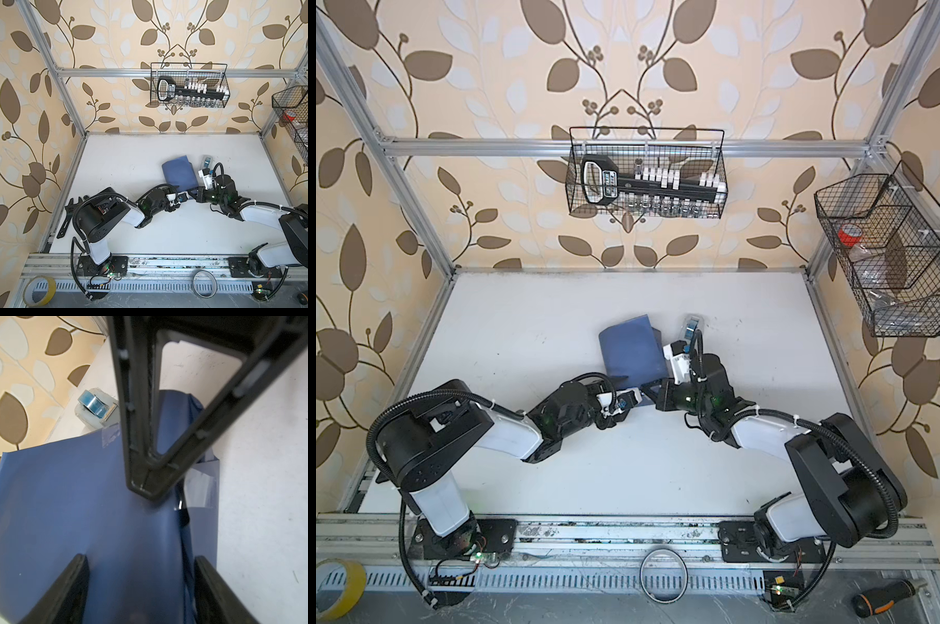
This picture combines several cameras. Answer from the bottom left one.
how far is the small tape dispenser at (96,410) in front of gripper along the direction its pointing
Answer:
0.215 meters forward.
How far do the fingertips need to slide left or right to match up with the small tape dispenser at (96,410)?
Answer:
Around 0.068 meters left.
How far above or below the gripper's pointing line does the small tape dispenser at (96,410) sit in the in-hand camera?
Answer:
It's 0.025 meters up.
